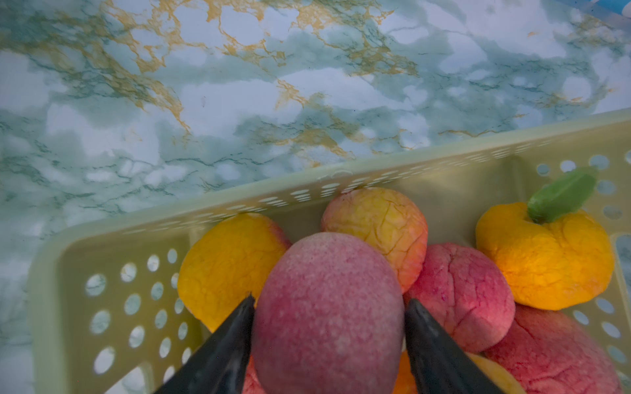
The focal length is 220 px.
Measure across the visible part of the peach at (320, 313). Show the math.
Actual size ~ 5.4 cm
Edge pixels: (255, 313), (403, 313)
Size in the image = 403 - 255 = 148 px
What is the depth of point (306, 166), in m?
0.174
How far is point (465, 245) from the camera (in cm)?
17.9
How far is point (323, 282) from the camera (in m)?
0.076
